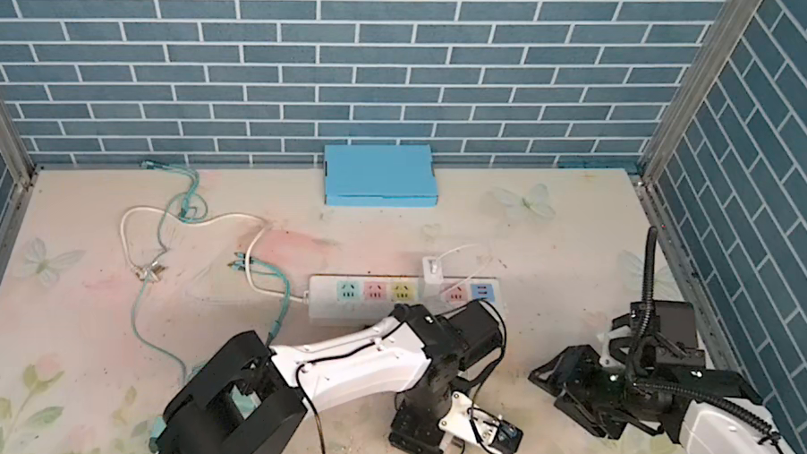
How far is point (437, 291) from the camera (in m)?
1.006
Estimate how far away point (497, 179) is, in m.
1.256
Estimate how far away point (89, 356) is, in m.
0.993
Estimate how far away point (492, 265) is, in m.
1.103
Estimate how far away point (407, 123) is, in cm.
119.7
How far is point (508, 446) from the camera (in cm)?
78.4
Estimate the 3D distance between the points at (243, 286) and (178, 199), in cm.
23.1
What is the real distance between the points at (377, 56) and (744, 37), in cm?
57.0
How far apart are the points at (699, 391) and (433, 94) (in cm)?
69.2
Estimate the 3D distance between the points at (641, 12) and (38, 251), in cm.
105.6
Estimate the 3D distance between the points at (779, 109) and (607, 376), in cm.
50.5
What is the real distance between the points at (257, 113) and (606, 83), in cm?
60.8
